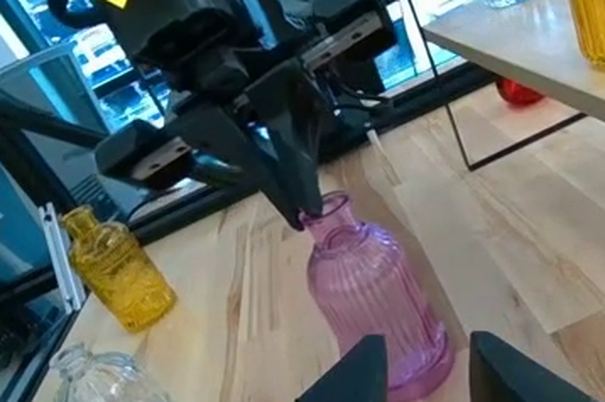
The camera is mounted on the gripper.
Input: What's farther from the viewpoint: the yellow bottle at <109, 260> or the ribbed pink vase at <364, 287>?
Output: That's the yellow bottle.
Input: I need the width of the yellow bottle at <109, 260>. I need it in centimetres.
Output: 6.0 cm or so.
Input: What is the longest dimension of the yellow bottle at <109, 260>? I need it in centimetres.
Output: 13.1 cm end to end.
